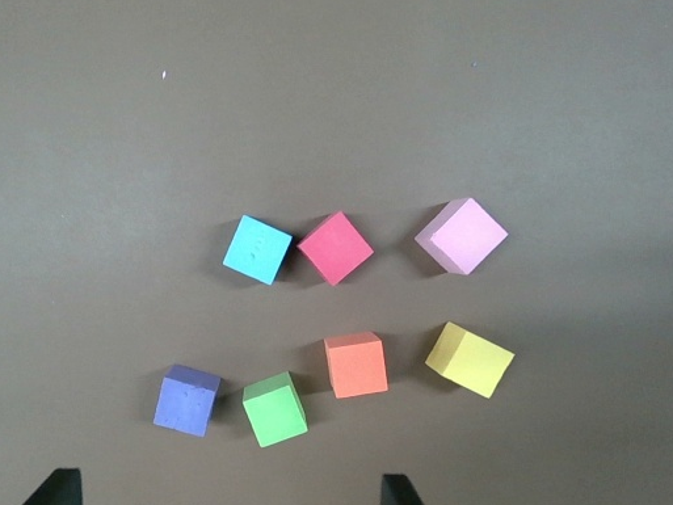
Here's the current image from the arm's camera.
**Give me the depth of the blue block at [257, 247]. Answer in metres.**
0.561 m

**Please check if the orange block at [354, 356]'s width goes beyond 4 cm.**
Yep

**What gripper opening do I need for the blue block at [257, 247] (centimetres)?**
5.8 cm

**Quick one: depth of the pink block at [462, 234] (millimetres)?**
559 mm

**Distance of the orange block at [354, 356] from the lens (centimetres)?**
57.7 cm

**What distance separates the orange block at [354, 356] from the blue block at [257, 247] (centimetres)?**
16.5 cm

